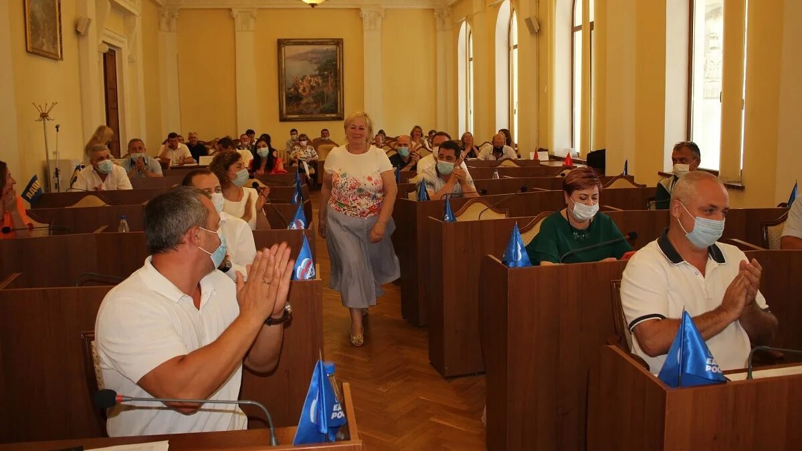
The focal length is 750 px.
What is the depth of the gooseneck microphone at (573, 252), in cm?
374.9
